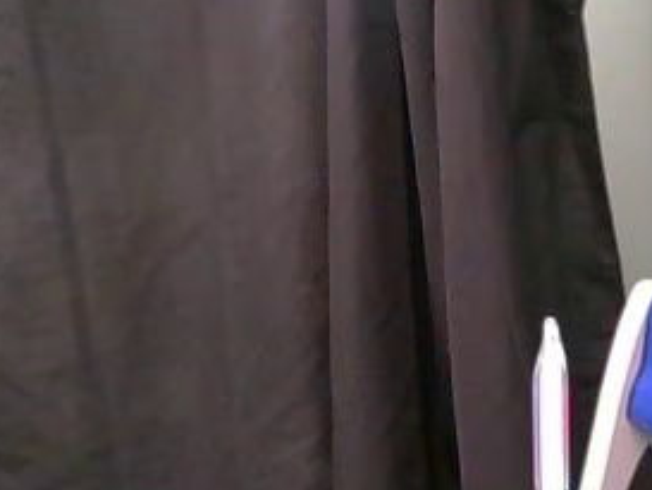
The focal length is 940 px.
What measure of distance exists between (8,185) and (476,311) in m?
0.61

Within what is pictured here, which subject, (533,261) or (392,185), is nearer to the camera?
(533,261)

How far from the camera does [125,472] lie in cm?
120.9

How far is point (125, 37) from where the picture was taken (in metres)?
1.17

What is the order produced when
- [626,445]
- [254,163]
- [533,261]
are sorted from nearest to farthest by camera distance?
[626,445], [533,261], [254,163]

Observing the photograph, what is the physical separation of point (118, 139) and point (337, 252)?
331 mm

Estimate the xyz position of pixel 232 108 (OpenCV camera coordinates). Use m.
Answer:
(-0.104, -0.158, 1.143)

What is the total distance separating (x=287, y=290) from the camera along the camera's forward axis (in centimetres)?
109.5

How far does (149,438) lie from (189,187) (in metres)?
0.31

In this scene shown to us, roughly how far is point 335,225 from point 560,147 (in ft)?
0.83

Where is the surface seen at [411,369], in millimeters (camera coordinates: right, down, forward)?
(94, 135, 1018)

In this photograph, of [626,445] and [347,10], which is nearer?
[626,445]

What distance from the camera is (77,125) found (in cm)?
118.7

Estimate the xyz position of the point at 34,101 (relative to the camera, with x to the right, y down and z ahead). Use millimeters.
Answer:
(-336, -167, 1190)

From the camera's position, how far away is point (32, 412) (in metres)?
1.22

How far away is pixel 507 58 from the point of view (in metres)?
0.92

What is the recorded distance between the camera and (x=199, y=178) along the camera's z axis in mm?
1170

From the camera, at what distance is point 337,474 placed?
3.412 ft

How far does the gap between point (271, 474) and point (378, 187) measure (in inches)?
14.42

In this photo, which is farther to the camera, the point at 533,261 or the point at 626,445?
the point at 533,261

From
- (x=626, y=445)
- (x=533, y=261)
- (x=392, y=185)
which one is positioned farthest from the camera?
(x=392, y=185)

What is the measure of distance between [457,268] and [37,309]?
1.846 feet

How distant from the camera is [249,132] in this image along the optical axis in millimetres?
1128
